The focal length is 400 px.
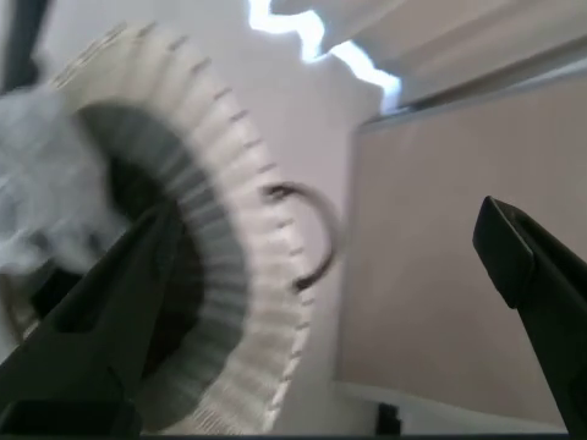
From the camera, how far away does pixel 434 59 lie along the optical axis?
47.68 inches

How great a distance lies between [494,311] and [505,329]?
1.71 inches

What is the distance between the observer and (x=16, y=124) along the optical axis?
0.31m

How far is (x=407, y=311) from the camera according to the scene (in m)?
1.00

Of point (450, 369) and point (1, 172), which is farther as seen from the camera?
point (450, 369)

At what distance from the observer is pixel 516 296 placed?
17.3 cm

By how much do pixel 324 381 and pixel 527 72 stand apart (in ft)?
3.35

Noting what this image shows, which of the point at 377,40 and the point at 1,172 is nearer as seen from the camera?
the point at 1,172

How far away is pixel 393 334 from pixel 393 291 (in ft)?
0.36

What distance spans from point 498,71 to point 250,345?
1.06 metres

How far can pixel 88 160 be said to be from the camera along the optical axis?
0.36 m

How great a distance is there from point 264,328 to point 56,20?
0.70 m

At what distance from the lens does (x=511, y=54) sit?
3.631 ft

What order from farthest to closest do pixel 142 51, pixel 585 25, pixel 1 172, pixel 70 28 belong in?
pixel 585 25 > pixel 70 28 > pixel 142 51 > pixel 1 172

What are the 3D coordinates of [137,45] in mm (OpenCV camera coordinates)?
(-174, -194, 442)

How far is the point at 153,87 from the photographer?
501mm

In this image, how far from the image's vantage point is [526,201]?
0.88 m

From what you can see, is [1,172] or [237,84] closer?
[1,172]

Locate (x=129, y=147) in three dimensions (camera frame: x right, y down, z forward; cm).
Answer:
(-25.8, -11.4, 62.3)

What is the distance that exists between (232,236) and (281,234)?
0.13 meters

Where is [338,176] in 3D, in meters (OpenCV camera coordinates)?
(0.132, -0.130, 1.191)

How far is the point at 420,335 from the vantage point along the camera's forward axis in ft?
3.17

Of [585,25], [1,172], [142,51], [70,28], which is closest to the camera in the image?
[1,172]
